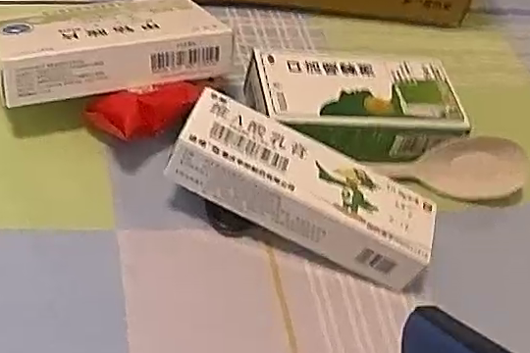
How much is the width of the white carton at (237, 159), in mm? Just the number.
46
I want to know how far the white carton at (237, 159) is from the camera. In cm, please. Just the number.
31.5
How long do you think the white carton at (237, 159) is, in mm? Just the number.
125
